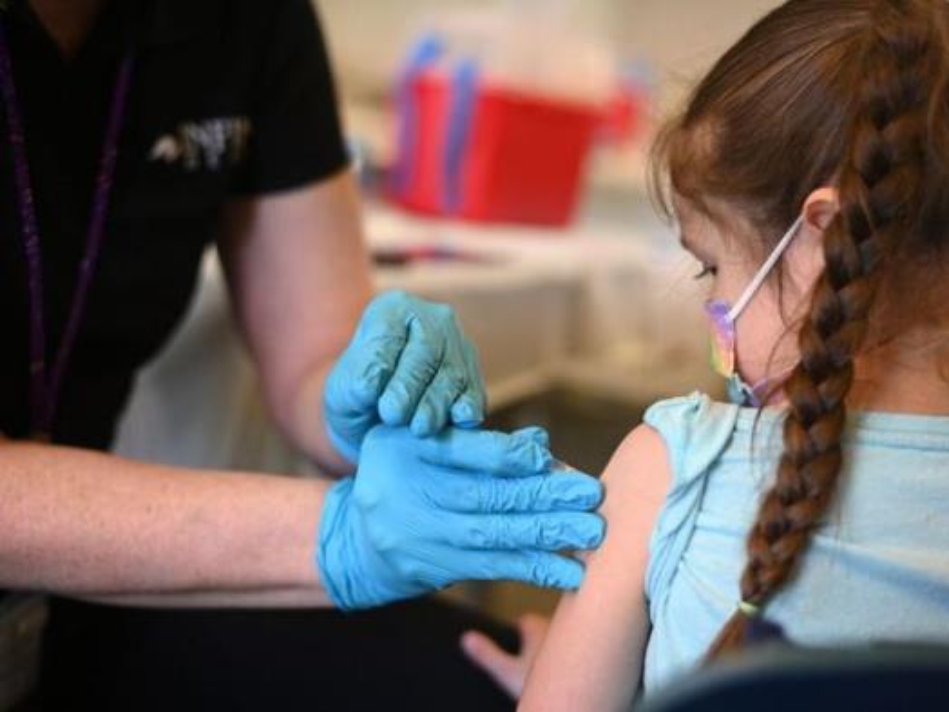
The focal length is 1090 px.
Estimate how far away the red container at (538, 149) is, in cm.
204.9
